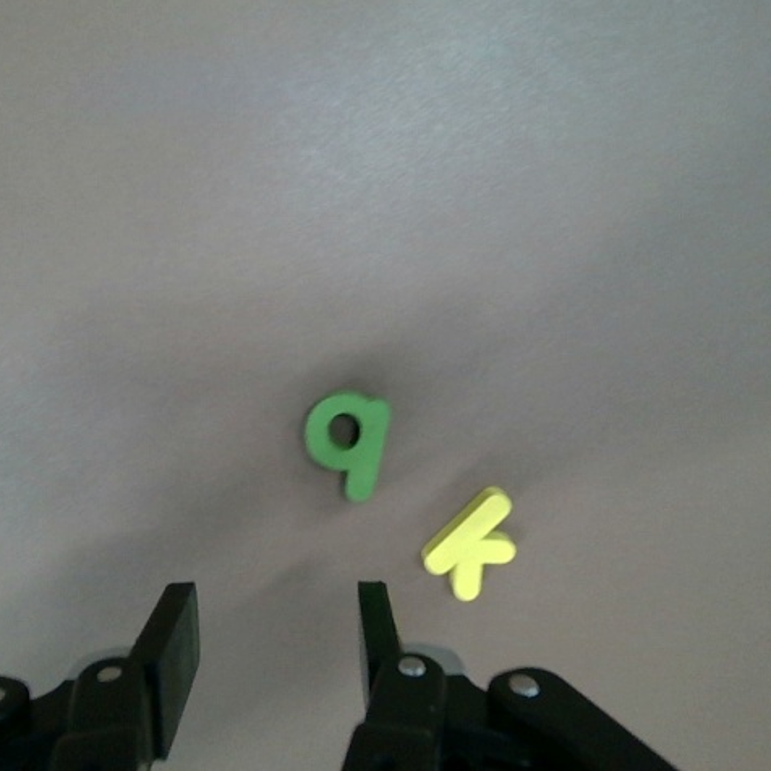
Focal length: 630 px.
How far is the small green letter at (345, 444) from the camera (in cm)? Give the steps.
True span ≈ 2.4 cm
Edges: (305, 436), (381, 452)
Span in pixels = √((381 − 305)² + (452 − 436)²) = 78 px
Depth = focal length × true span ÷ span in pixels = 630 × 2.4 ÷ 78 = 19.4 cm
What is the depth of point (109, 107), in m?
0.180
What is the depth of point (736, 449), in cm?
20.3
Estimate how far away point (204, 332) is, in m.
0.193
